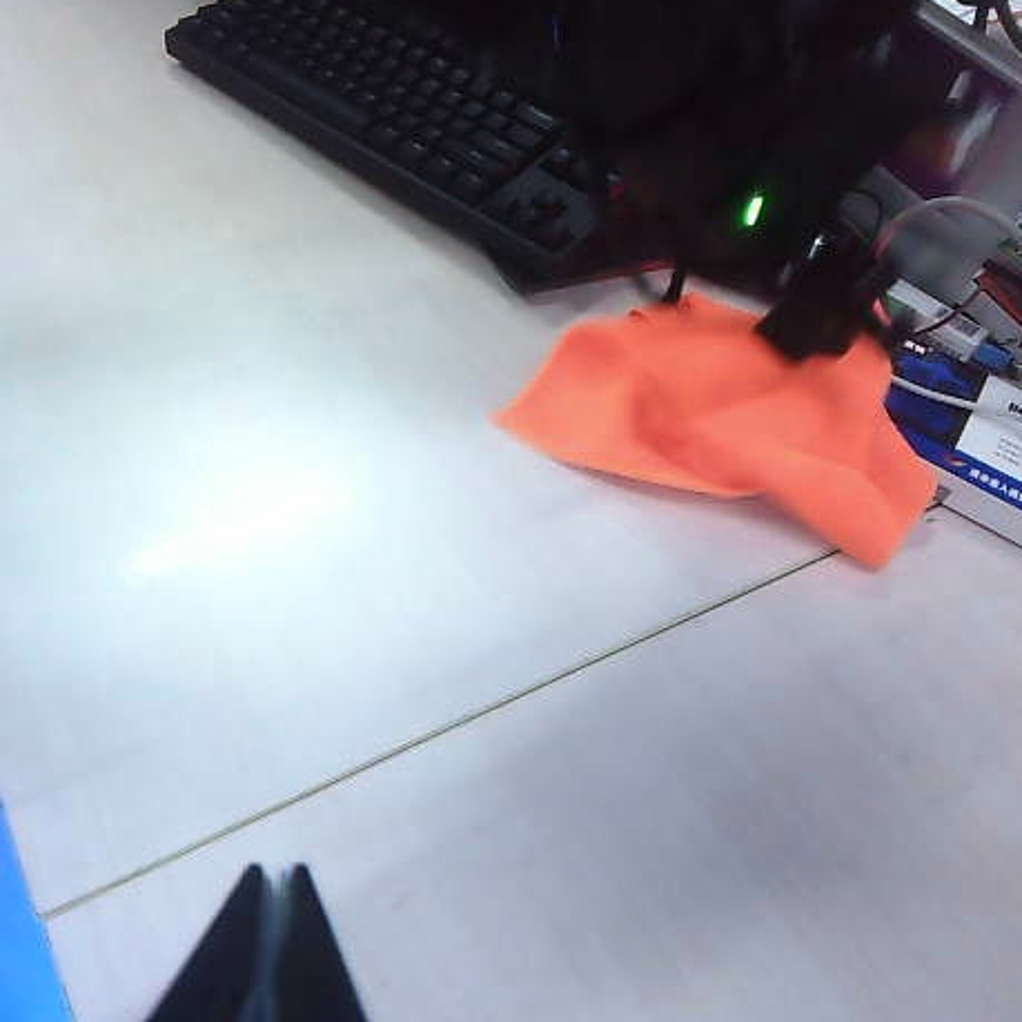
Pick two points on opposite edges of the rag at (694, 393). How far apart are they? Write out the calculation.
True size ≈ 21.1 cm
Endpoints: (555, 347), (931, 473)
Apparent size = √((931 − 555)² + (473 − 347)²) = 397 px
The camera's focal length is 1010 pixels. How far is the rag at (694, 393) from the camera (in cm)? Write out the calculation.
Distance = focal length × true size / apparent size = 1010 × 21.1 / 397 = 53.7 cm
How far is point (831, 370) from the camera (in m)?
0.548
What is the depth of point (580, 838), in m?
0.426
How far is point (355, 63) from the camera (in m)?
0.713
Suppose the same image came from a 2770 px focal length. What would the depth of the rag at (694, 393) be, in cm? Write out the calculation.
Distance = focal length × true size / apparent size = 2770 × 21.1 / 397 = 147.2 cm
